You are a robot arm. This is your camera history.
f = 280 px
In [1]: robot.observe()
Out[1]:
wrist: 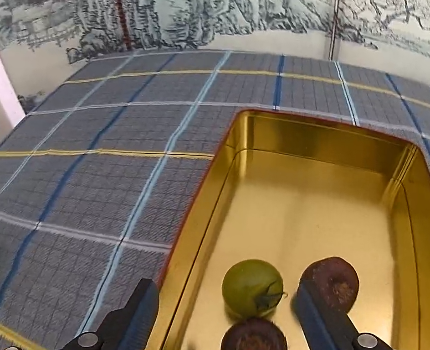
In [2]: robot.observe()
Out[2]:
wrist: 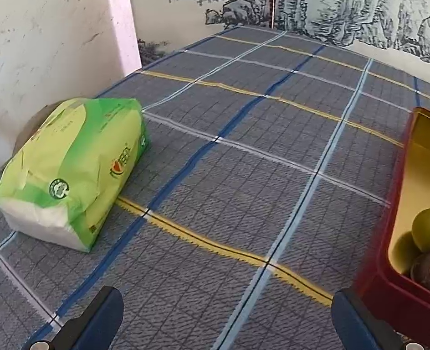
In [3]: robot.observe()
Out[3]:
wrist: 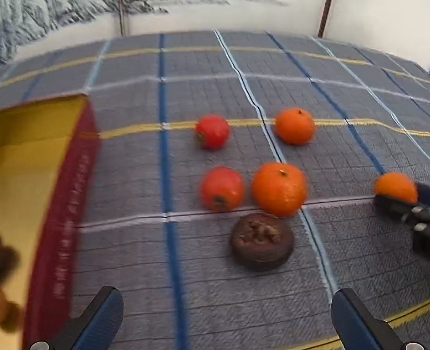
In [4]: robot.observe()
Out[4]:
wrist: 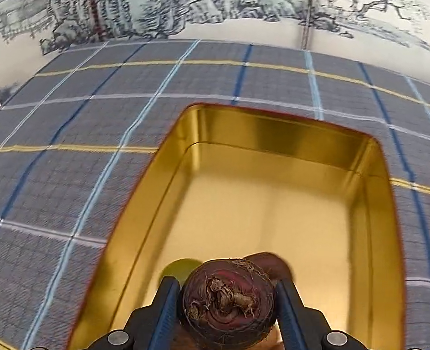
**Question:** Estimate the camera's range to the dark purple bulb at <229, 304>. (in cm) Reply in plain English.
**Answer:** Looking through the camera, the dark purple bulb at <229, 304> is about 9.4 cm away.

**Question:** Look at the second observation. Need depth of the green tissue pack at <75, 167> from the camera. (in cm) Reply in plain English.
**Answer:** The camera sees the green tissue pack at <75, 167> at a depth of 18.5 cm.

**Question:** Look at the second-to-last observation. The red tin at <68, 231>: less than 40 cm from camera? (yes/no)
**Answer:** yes

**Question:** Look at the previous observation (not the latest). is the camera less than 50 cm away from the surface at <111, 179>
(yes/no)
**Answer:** yes

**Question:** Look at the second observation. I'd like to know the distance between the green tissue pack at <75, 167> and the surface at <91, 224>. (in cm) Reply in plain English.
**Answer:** The 3D distance between the green tissue pack at <75, 167> and the surface at <91, 224> comes to 4.2 cm.

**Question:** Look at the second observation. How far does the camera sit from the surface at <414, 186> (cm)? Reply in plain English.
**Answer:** The depth of the surface at <414, 186> is 22.7 cm.

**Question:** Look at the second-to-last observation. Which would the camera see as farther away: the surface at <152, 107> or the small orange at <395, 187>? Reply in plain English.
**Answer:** Comparing the small orange at <395, 187> and the surface at <152, 107>, the more distant object is the surface at <152, 107>.

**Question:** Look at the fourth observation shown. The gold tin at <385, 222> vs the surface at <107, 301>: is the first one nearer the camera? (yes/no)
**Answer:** no

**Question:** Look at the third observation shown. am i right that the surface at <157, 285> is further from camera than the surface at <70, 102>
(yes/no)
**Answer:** no

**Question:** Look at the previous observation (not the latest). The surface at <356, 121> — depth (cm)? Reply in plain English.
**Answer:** The range from the camera to the surface at <356, 121> is 31.1 cm.

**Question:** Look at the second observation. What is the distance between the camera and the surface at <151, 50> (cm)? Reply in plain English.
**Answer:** The distance from the camera to the surface at <151, 50> is 90.8 cm.

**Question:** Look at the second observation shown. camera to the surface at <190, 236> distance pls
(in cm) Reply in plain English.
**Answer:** The distance from the camera to the surface at <190, 236> comes out to 20.0 cm.

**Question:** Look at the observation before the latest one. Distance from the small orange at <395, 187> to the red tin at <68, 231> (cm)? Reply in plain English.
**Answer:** The direct distance between the red tin at <68, 231> and the small orange at <395, 187> works out to 24.9 cm.

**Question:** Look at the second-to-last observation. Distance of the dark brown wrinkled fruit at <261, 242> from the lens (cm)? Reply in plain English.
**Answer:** The distance from the camera to the dark brown wrinkled fruit at <261, 242> is 16.5 cm.

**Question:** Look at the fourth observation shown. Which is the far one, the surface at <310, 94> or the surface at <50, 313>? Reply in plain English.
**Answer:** Depth comparison of the surface at <310, 94> and the surface at <50, 313>: the farther is the surface at <310, 94>.

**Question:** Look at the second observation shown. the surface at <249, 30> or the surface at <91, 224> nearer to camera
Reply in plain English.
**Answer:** Depth-wise, of the surface at <249, 30> and the surface at <91, 224>, the nearer is the surface at <91, 224>.

